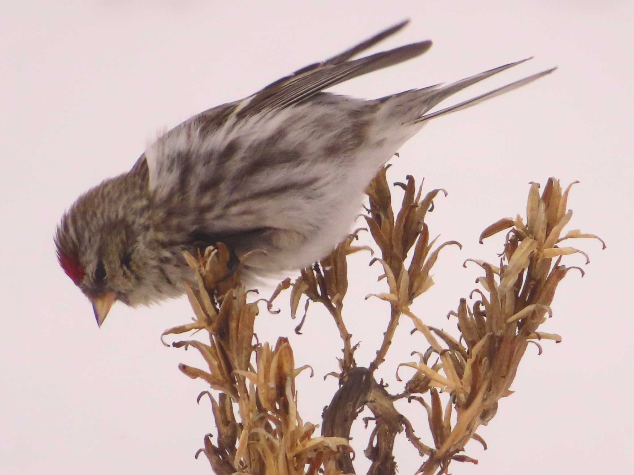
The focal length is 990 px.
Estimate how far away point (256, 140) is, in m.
0.235
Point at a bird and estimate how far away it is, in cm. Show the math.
Position in the image: (252, 180)
Edge pixels: (65, 271), (529, 58)
Span in pixels = √((529 − 65)² + (271 − 58)²) = 511 px
True span ≈ 12.0 cm
Depth = focal length × true span / span in pixels = 990 × 12.0 / 511 = 23.2 cm
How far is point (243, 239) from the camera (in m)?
0.230
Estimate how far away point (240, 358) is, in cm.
19.4
